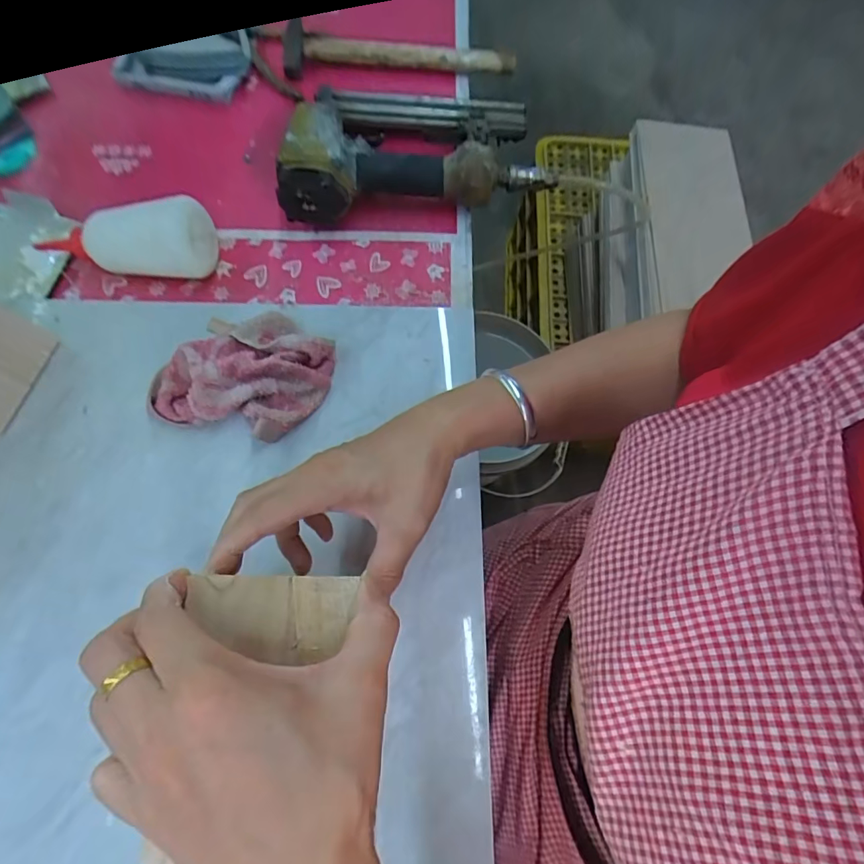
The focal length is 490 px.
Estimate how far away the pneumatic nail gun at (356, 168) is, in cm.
47.2
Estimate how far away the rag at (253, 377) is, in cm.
39.7
